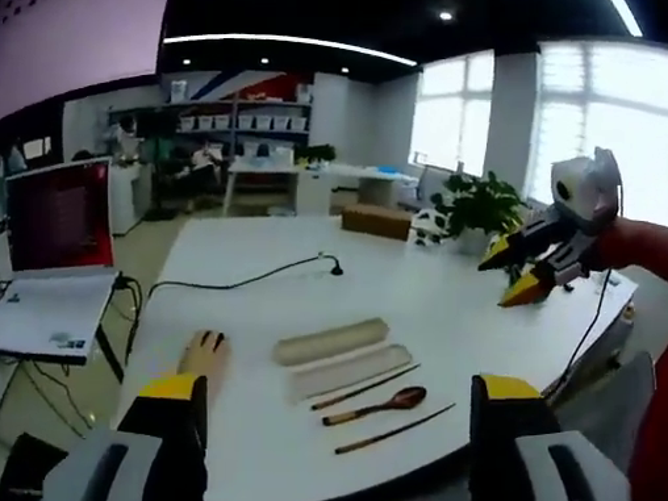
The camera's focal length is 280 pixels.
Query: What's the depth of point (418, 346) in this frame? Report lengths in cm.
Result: 54.6 cm
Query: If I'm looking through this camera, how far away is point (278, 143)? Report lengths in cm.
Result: 540.2 cm
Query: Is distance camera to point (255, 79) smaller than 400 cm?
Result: no
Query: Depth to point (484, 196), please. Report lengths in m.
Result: 1.012 m
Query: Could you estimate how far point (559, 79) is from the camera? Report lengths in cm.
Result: 164.4 cm
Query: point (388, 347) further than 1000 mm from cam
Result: no
